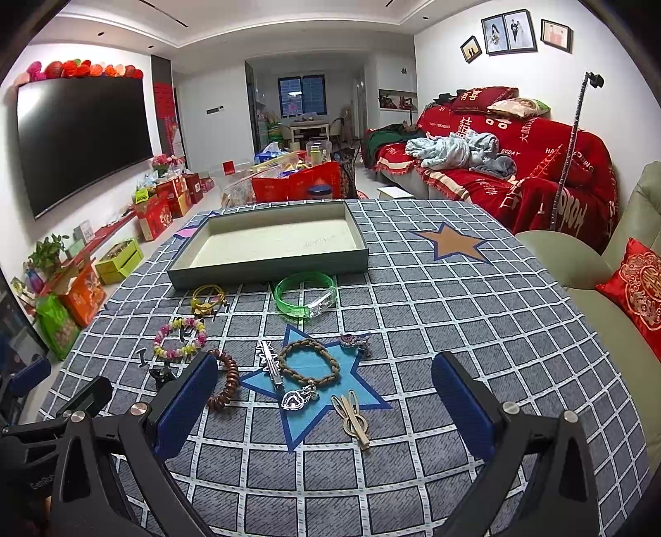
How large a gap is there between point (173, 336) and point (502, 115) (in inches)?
87.56

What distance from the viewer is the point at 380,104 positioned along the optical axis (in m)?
3.811

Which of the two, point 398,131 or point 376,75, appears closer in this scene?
point 398,131

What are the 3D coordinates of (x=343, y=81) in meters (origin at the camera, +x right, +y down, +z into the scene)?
(0.458, -4.701, 4.593)

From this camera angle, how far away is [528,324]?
0.237 meters

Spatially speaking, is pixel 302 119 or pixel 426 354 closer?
pixel 426 354

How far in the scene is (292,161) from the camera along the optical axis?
3.710 feet

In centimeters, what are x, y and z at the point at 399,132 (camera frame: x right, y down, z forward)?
(91.1, -179.5, 256.6)

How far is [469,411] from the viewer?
6.8cm

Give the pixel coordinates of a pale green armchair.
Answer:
(599, 268)

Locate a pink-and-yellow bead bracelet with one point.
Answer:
(179,338)

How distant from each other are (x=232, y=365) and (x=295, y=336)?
72mm

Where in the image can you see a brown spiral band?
(231, 381)

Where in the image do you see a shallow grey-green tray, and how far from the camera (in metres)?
(269,270), 0.331 metres

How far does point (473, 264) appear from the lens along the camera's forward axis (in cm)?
34.9

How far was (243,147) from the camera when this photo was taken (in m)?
4.198

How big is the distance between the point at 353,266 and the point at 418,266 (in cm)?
9.9

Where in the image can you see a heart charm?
(310, 365)

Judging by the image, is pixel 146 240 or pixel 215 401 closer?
pixel 215 401

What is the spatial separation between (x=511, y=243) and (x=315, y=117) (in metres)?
6.106

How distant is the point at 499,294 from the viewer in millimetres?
286

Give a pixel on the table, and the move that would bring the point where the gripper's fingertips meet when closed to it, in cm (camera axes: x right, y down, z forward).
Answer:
(475, 330), offset (16.8, 1.7, 11.5)

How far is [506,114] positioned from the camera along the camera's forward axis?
45.48 inches
